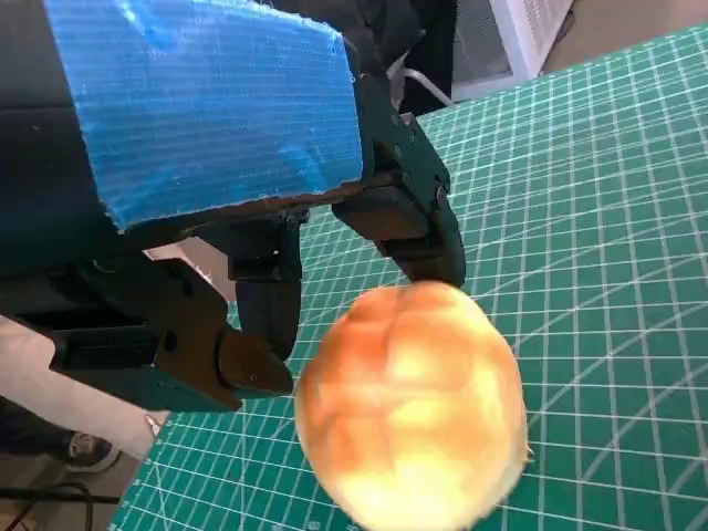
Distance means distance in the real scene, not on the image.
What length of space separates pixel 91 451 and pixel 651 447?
1.627 m

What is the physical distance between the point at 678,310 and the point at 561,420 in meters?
0.053

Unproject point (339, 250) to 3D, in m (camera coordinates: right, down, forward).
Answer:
(-0.008, -0.010, 0.254)

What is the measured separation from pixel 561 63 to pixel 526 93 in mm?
1343

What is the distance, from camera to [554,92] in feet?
0.832

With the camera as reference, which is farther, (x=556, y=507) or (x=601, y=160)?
(x=601, y=160)

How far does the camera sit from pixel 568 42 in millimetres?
1450

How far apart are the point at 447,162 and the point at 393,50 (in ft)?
3.152

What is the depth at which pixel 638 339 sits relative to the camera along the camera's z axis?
13.9cm

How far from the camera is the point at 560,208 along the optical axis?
0.193 meters

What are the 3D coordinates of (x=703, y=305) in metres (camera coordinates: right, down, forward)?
(0.111, 0.012, 0.136)

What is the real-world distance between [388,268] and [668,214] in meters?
0.120

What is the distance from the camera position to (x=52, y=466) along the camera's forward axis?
1.400m

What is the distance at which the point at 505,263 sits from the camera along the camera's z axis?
18.8 centimetres

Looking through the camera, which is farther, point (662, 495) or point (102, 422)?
point (102, 422)

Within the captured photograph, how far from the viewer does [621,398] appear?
130 mm

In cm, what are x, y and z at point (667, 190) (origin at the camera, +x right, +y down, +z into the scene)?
(12.6, -3.1, 17.1)

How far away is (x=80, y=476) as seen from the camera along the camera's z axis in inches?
53.09

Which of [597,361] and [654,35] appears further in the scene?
[654,35]

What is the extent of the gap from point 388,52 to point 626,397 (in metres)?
1.118

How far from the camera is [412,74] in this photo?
1.210 m

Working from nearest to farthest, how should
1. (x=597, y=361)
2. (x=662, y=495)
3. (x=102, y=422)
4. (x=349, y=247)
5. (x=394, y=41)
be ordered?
1. (x=662, y=495)
2. (x=597, y=361)
3. (x=349, y=247)
4. (x=102, y=422)
5. (x=394, y=41)

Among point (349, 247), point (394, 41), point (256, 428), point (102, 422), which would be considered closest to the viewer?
point (256, 428)
